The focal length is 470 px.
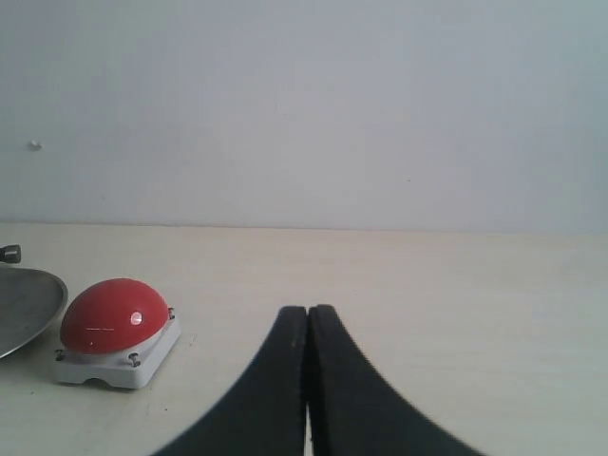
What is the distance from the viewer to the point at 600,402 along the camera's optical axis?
38.1cm

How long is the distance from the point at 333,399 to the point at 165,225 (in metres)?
0.66

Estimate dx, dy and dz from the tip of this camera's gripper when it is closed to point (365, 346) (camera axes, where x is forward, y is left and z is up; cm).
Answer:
(32.7, -5.8, -9.5)

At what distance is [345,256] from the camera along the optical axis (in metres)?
0.61

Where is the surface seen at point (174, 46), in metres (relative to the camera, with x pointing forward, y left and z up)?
(0.585, 0.159, 0.205)

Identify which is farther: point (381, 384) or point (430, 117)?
point (430, 117)

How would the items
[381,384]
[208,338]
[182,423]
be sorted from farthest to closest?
[208,338] > [182,423] > [381,384]

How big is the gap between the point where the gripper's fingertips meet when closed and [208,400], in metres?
0.31

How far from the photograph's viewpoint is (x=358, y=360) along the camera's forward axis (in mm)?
89

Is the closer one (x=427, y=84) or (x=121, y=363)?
(x=121, y=363)

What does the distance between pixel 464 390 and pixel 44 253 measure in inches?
21.55

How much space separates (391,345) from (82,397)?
0.28 metres

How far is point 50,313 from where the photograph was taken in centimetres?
49.1

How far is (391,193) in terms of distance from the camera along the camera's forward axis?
668 mm

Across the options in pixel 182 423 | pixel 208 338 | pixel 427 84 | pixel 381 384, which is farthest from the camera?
pixel 427 84

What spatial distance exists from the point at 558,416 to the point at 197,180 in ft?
1.66

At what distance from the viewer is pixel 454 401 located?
38.4 centimetres

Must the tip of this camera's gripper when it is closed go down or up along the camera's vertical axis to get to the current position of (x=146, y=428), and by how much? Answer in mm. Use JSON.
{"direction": "down", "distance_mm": 134}

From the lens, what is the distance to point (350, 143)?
2.084ft

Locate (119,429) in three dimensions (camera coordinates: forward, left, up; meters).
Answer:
(0.363, 0.141, -0.168)

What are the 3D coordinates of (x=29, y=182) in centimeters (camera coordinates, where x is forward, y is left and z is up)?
(68.7, 39.6, 4.1)

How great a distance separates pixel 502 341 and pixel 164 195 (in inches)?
18.87

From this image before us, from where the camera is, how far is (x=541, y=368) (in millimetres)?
419

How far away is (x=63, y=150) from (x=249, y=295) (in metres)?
0.35

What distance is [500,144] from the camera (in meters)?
0.63

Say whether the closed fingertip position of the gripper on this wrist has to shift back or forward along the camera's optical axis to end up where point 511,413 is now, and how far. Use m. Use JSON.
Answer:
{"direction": "forward", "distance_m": 0.252}
